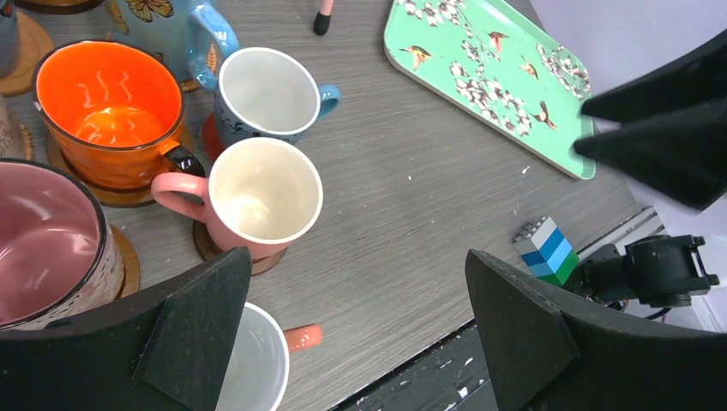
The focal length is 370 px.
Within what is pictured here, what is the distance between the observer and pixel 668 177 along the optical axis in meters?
0.227

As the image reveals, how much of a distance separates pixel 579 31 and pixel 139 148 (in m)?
0.843

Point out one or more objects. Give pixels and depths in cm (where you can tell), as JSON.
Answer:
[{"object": "pink cup", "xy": [263, 190], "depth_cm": 30.6}, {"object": "salmon cup", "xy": [252, 369], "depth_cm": 23.7}, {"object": "dark coaster", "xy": [207, 248]}]

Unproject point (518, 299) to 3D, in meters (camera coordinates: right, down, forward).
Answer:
(0.041, 0.025, 0.098)

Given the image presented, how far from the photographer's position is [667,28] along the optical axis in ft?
2.108

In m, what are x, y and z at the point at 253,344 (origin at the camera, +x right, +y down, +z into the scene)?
(-0.071, 0.089, 0.236)

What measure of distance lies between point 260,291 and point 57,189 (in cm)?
18.3

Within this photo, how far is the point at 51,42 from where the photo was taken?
1.068 feet

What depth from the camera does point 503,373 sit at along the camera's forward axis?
0.109 meters

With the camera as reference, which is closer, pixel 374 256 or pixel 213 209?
pixel 213 209

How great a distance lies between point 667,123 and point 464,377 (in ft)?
1.055

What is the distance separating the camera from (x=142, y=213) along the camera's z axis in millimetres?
321

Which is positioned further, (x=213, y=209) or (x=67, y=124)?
(x=67, y=124)

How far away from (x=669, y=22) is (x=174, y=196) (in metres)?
0.827

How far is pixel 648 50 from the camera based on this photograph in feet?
2.202

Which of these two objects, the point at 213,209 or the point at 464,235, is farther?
the point at 464,235

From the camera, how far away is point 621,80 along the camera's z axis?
71.9cm

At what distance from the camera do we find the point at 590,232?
2.032 ft
